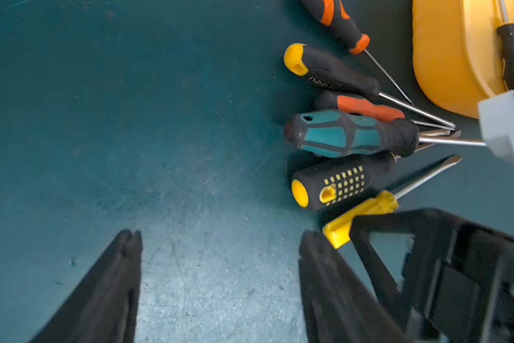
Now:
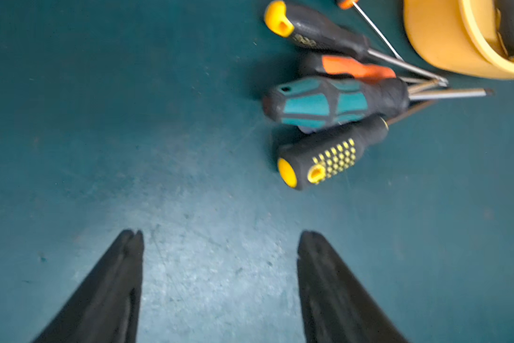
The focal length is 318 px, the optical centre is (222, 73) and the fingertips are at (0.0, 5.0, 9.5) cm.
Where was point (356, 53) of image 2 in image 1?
[368, 95]
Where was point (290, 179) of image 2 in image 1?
[302, 199]
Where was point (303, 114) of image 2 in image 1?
[321, 144]
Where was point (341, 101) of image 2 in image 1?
[358, 136]
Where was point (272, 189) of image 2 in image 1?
[286, 215]
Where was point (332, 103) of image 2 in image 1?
[349, 136]
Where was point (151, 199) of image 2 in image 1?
[174, 214]
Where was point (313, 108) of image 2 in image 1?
[331, 139]
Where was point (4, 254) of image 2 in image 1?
[39, 255]
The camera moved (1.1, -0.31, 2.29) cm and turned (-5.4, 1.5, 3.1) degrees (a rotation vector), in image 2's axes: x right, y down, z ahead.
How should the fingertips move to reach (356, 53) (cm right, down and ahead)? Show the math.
Same point in image 1: (368, 95)
Lens distortion: small
Corrected for the turn = (368, 95) rotated by (5.4, -1.5, -3.1) degrees = (358, 57)
Disparity in y = 57 - 53 = 4 px, too small to triangulate
Depth ≈ 24.6 cm
Right of the camera ≈ 10.4 cm
Down from the camera ≈ -1.4 cm
From the fingertips = (right, down, depth) - fingertips = (10.4, -1.4, 24.6) - (0.0, 5.0, 9.5) = (10.4, -6.4, 15.1) cm
Between the fingers? no
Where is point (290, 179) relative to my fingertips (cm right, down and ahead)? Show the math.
Same point in image 1: (302, 199)
Lens distortion: small, but non-square pixels can throw off triangulation
Depth ≈ 21.4 cm
Right of the camera ≈ 4.5 cm
Down from the camera ≈ 6.7 cm
From the fingertips = (right, down, depth) - fingertips = (4.5, 6.7, 21.4) - (0.0, 5.0, 9.5) = (4.5, 1.7, 11.9) cm
Between the fingers? no
